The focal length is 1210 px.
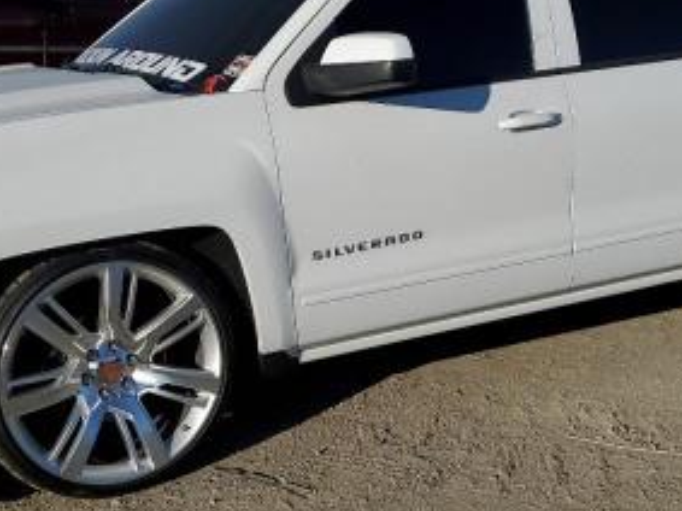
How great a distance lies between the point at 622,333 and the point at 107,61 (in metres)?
2.44

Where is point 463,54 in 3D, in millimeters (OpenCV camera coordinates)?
(434, -710, 4234)

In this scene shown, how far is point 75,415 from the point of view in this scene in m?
3.72

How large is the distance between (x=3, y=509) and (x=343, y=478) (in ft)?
3.48

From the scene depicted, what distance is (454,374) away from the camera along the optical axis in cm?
477

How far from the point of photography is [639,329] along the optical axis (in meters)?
5.26

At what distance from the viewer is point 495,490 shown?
12.5 feet

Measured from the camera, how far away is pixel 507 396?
454 centimetres

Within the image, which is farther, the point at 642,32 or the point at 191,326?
the point at 642,32

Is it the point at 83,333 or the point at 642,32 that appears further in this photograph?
the point at 642,32

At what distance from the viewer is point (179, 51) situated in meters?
4.29

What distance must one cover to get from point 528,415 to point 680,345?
41.4 inches

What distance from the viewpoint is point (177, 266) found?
376cm

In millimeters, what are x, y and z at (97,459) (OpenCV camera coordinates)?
(-782, 654, 3917)

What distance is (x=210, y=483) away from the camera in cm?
392

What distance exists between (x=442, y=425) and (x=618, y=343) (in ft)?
3.81

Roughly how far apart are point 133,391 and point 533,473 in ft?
4.28

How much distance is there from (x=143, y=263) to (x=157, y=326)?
0.21 meters

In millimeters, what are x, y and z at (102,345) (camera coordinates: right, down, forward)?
(-730, 276, 3726)

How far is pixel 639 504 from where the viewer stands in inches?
145
